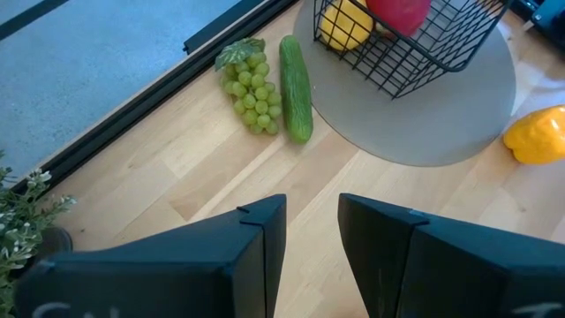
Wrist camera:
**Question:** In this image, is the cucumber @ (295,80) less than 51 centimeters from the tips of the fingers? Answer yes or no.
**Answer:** Yes

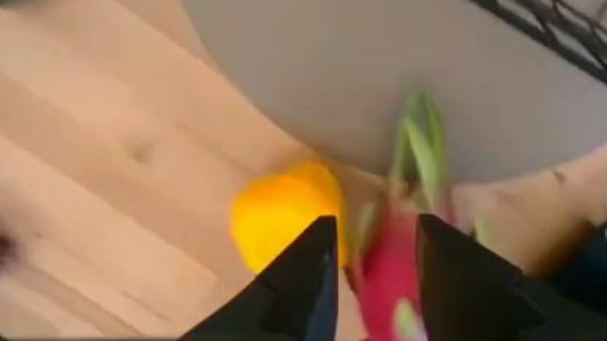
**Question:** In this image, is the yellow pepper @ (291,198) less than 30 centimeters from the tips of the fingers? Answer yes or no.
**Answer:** Yes

